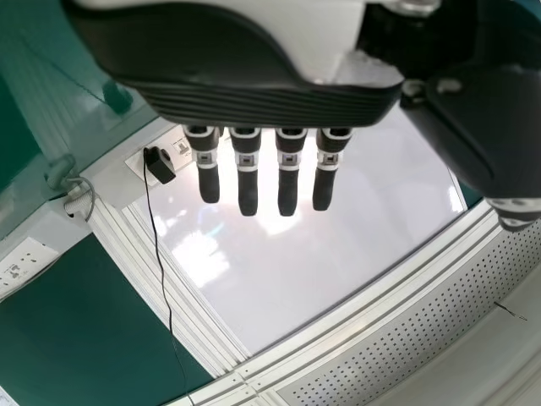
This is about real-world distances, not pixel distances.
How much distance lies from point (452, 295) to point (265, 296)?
45.5 centimetres

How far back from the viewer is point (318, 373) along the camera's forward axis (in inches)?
26.52

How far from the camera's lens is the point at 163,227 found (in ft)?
1.892

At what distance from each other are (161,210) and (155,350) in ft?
1.032

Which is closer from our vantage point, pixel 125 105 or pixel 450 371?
pixel 125 105

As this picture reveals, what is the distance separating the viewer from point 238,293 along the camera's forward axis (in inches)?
24.68

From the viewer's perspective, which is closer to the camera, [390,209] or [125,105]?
[125,105]

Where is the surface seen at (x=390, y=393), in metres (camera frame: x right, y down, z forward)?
(0.291, 0.521, 0.725)

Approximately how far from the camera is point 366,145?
2.006ft

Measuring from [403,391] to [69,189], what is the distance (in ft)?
2.882

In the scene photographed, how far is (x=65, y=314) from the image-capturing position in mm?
569

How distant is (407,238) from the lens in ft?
2.194

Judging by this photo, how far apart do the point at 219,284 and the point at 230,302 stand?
46 mm

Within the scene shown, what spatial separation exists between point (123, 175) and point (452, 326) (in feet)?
2.697

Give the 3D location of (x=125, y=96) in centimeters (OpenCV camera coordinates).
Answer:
(-22.0, -14.1, 42.6)

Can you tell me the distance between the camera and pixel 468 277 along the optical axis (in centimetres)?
70.1

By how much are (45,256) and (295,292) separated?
0.495 metres

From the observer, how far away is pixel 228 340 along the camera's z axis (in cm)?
64.2

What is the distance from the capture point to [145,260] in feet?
1.912

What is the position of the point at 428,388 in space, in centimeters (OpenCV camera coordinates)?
(37.6, 48.9, 67.9)
